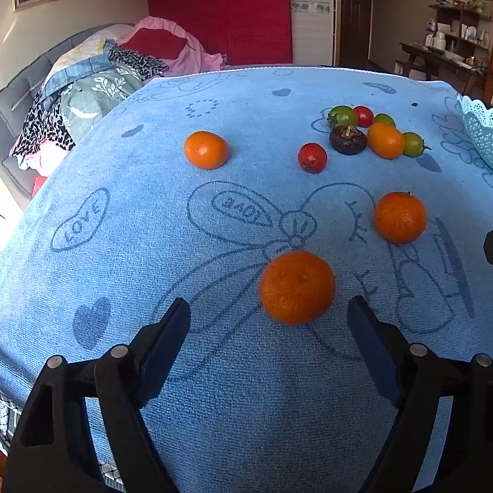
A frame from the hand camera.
Farther one, the red tomato at [312, 157] or the mandarin at [296, 283]? -> red tomato
Estimate depth: the blue towel at [263, 404]. Measure in cm. Digits only. -> 10.2
Can the hand, opened 2 cm, get around the mandarin at [296, 283]? Yes or no? -> no
The red tomato at [312, 157] is how far from the blue towel at [263, 404] in cm? Digits only. -> 18.3
